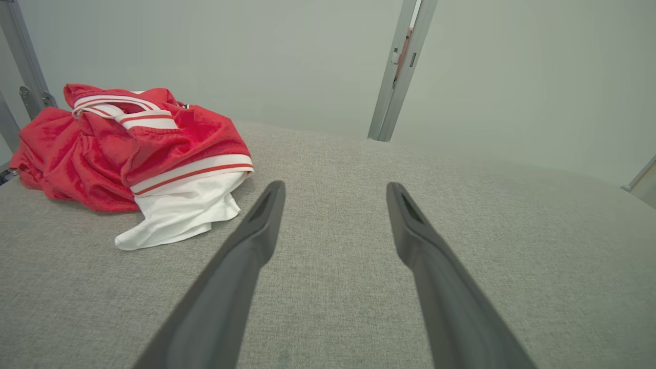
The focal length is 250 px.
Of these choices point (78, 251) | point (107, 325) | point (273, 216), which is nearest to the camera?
point (273, 216)

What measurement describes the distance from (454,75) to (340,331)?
0.715 metres

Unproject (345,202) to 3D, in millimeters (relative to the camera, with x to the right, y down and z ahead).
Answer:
(20, 32, 287)

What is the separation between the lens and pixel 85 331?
0.151 m

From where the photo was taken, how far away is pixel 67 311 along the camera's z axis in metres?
0.158

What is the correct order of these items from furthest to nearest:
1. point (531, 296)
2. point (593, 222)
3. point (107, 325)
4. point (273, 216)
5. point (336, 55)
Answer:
point (336, 55) > point (593, 222) > point (531, 296) > point (107, 325) > point (273, 216)

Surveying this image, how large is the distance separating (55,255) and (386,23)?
71.0 cm

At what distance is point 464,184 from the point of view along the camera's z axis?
36.5cm

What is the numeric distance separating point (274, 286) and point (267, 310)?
0.019 meters

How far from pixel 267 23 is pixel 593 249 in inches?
29.35

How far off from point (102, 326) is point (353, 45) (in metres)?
0.684

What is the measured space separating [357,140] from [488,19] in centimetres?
49.4

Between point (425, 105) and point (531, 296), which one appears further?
point (425, 105)

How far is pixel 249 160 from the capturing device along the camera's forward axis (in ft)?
0.873

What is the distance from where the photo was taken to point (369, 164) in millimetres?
370

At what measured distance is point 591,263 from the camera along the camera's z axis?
0.271 metres

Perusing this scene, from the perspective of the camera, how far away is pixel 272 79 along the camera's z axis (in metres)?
0.689

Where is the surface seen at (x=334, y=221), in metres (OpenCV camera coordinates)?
(0.007, 0.049, 0.260)

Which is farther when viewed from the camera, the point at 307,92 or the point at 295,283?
the point at 307,92

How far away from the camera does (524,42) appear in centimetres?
62.8

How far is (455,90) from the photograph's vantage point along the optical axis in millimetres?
699

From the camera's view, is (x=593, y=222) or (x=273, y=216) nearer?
(x=273, y=216)

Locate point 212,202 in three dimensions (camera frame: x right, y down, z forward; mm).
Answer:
(-107, 26, 228)
